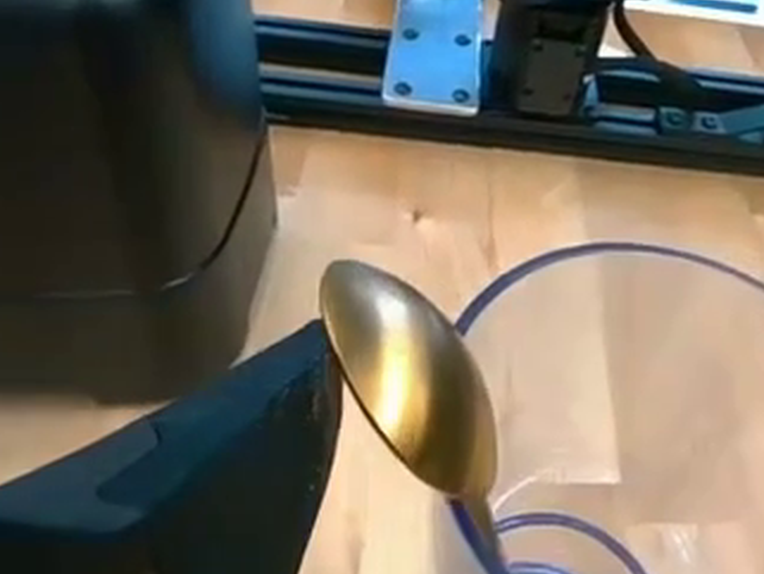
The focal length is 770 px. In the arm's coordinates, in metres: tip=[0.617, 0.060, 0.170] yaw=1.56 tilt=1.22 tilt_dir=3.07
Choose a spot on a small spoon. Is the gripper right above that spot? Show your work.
Small spoon: pixel (410, 406)
Spot straight below the gripper: below the image
Error right in the image ~ -0.022 m
Error up in the image ~ -0.009 m, after correcting for the viewing angle (in raw pixels, the point is above the landing spot)
Image right, in the arm's axes = (cos(yaw), sin(yaw)) = (cos(1.56), sin(1.56)) = (0.011, 1.000)
Image up, in the arm's axes = (-sin(yaw), cos(yaw)) = (-1.000, 0.011)
Move = error right * image right + error up * image up = -0.022 * (0.011, 1.000) + (-0.009) * (-1.000, 0.011) = (0.009, -0.022) m
Target = tip + move = (0.617, 0.060) + (0.009, -0.022) = (0.626, 0.038) m
Length of the move = sqrt(0.009**2 + (-0.022)**2) = 0.024 m
Lined up (within 0.02 m)? 0.024 >= 0.02, so no
